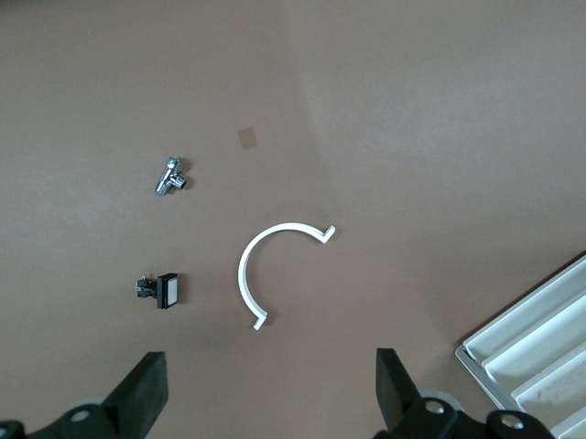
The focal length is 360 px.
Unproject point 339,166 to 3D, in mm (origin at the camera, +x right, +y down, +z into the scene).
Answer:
(67, -87, 546)

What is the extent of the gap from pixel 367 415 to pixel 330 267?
253mm

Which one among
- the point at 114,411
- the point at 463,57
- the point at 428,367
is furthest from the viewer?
the point at 428,367

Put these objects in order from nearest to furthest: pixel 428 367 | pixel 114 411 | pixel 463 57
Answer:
pixel 114 411
pixel 463 57
pixel 428 367

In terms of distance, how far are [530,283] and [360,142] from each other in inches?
13.58

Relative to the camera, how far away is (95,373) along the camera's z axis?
586mm

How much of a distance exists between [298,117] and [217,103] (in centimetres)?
12.6

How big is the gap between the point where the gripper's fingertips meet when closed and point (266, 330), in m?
0.422

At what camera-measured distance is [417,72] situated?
0.531 meters

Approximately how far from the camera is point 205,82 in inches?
21.43

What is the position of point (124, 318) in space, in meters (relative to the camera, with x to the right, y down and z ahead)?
(-0.280, 0.156, 0.578)

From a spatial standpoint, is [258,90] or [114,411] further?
[258,90]

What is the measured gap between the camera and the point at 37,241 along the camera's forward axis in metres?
0.574

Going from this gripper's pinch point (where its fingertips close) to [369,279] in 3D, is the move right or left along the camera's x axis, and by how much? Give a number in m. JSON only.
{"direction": "right", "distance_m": 0.126}

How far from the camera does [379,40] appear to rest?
0.529m

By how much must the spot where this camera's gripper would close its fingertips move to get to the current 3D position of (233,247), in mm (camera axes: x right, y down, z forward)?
(-89, -25, 398)

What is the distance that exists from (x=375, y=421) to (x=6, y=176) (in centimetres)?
71.7

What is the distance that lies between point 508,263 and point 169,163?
547mm

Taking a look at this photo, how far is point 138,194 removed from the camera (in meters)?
0.562

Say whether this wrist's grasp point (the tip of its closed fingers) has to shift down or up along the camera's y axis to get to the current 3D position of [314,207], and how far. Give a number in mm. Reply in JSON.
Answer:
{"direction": "up", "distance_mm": 88}

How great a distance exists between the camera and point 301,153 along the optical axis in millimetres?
547

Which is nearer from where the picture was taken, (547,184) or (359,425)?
(547,184)

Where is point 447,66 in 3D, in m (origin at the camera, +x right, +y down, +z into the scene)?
(0.227, -0.236, 0.528)

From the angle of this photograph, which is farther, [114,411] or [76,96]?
[76,96]

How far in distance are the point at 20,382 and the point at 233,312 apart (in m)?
0.383

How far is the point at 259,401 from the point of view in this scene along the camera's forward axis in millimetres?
579

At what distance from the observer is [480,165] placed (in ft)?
1.762
